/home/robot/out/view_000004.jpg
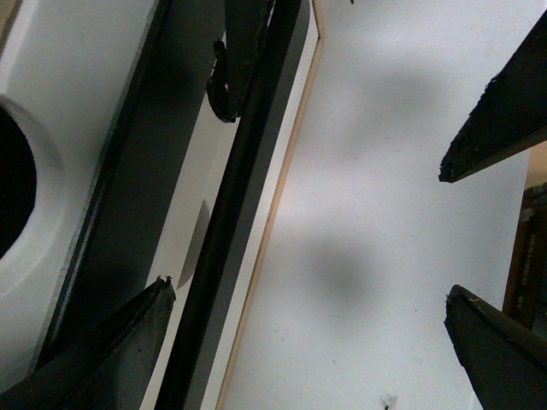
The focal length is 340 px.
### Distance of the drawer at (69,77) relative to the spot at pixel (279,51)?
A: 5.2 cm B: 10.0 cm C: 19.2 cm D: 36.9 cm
A

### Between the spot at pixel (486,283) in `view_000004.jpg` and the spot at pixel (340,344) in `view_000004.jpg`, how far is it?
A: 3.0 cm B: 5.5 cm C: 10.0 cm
C

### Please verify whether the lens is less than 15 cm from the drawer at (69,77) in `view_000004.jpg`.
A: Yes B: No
A

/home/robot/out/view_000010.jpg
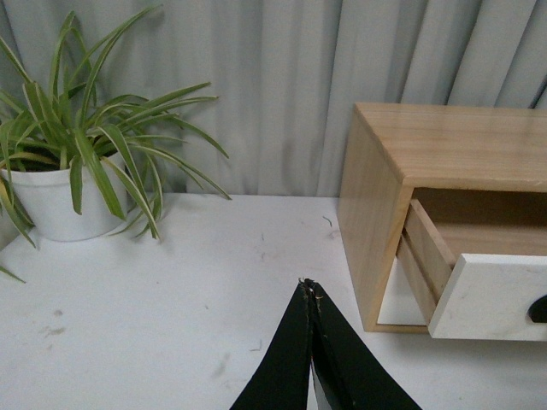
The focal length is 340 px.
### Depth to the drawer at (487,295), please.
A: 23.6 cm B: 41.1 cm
A

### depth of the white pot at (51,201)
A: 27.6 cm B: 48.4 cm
B

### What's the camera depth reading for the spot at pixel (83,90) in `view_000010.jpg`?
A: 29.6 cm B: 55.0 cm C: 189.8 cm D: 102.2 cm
B

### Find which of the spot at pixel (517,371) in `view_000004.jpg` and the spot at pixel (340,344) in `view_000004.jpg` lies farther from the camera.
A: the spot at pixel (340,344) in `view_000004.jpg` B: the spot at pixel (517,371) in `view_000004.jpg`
A

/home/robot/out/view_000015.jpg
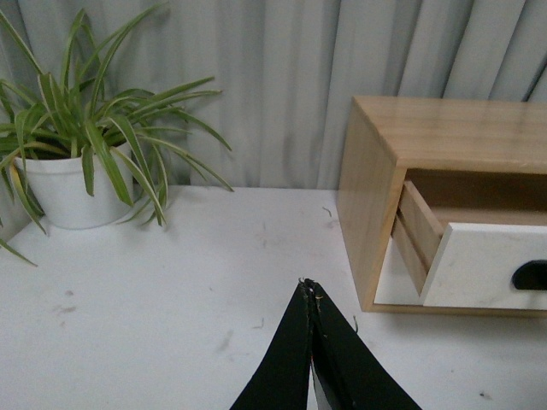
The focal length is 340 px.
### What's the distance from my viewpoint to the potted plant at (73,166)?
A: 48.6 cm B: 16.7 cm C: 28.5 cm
A

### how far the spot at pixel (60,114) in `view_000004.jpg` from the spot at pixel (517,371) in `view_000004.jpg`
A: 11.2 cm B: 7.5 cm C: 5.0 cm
A

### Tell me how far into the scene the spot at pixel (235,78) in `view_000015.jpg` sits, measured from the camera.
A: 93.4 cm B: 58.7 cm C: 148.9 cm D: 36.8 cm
B

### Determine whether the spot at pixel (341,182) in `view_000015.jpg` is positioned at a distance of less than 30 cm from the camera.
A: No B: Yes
A

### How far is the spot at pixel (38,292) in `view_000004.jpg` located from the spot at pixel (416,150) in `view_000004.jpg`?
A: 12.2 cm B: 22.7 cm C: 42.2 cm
B

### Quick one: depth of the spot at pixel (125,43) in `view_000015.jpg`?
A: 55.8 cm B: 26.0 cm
A

